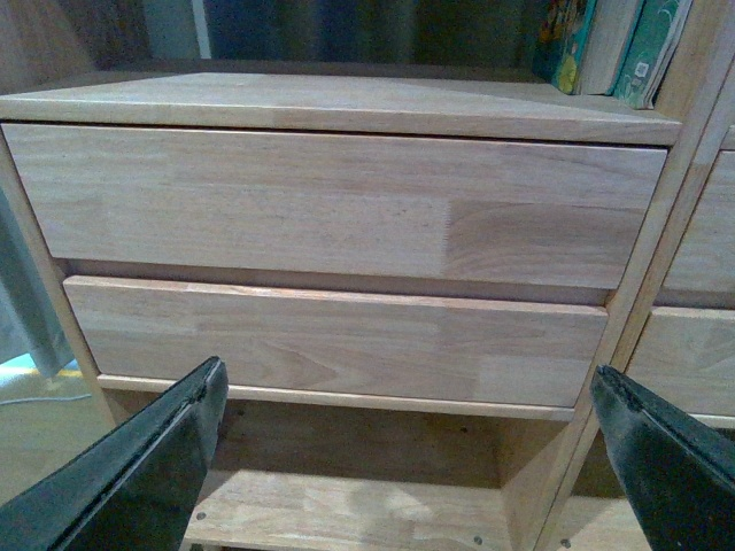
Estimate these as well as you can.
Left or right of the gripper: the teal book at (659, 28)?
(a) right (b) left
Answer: (a)
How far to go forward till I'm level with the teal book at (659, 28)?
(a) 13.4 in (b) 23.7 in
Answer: (a)
